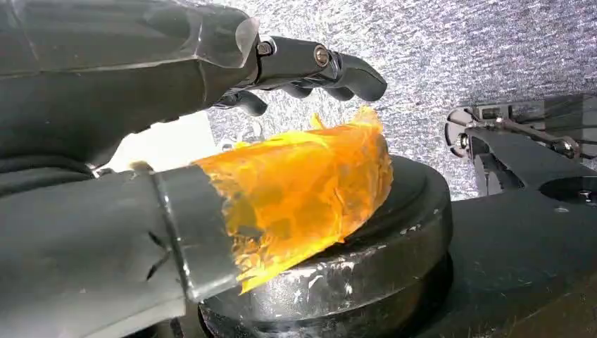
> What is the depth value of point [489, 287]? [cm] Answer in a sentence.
The distance from the camera to point [489, 287] is 10.6 cm.
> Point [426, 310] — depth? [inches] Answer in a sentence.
Looking through the camera, point [426, 310] is about 3.9 in away.
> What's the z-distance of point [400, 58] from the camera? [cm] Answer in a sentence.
The z-distance from the camera to point [400, 58] is 56.3 cm.
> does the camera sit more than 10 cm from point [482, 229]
yep
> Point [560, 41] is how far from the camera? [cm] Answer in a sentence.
The distance from the camera to point [560, 41] is 40.3 cm.
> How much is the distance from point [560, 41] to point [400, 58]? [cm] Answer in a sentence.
distance from point [560, 41] to point [400, 58] is roughly 23.2 cm
